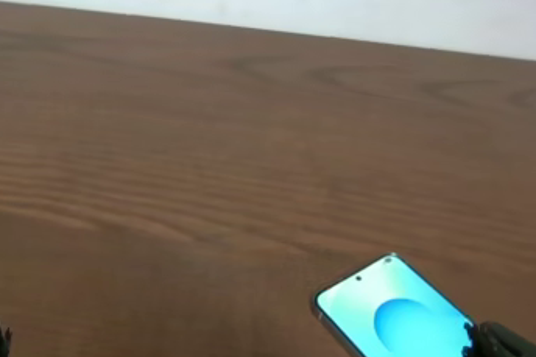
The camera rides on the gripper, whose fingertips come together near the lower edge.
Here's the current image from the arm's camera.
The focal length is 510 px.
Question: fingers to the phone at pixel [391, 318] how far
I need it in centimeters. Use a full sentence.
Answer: The gap between the jaw tips and the phone at pixel [391, 318] is about 20.4cm.

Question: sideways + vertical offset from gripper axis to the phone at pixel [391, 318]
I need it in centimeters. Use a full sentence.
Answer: The sideways and vertical offset from the gripper's axis to the phone at pixel [391, 318] is 8.6cm to the right and 12.0cm down.

